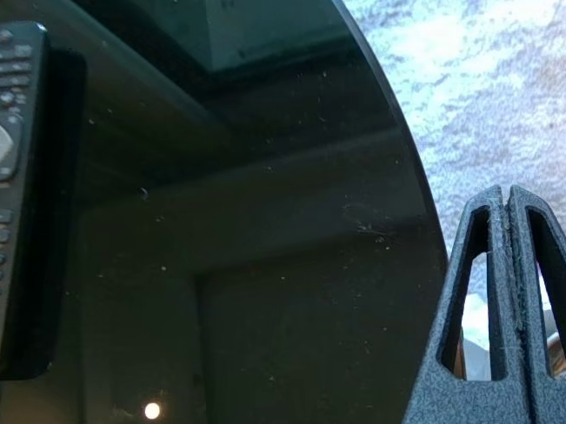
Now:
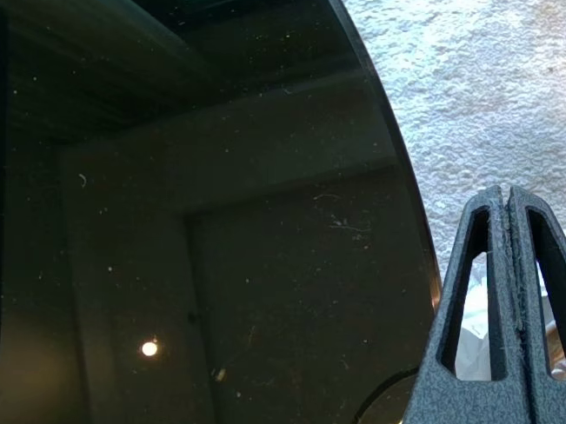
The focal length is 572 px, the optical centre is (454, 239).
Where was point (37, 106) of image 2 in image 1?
[108, 133]
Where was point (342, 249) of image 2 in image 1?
[367, 251]
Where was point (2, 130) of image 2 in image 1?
[76, 153]
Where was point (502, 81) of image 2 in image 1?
[507, 135]
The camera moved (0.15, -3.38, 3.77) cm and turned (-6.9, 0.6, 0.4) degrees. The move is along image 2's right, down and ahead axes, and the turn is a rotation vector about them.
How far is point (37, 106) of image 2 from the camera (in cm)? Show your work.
In image 1: (108, 133)
Lens distortion: small
Corrected for the turn = (108, 133) rotated by (6.9, -0.6, -0.4) degrees = (88, 61)
Disparity in x = 88 - 37 = 51 px
Pixels from centre = 88 - 454 = -366 px
Depth = (focal length × move right - pixels from centre × move ahead) / disparity = (572 × 0.15 - (-366) × 3.77) / 51 = (85.8 - (-1379.82)) / 51 = 1465.62 / 51 = 28.7 cm
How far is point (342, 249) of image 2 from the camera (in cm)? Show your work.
In image 1: (367, 251)
Lens distortion: small
Corrected for the turn = (367, 251) rotated by (6.9, -0.6, -0.4) degrees = (360, 183)
Disparity in y = 183 - 249 = -66 px
Pixels from centre = 183 - 239 = -56 px
Depth = (focal length × move down - pixels from centre × move ahead) / disparity = (572 × (-3.38) - (-56) × 3.77) / (-66) = (-1933.36 - (-211.12)) / (-66) = -1722.24 / (-66) = 26.1 cm
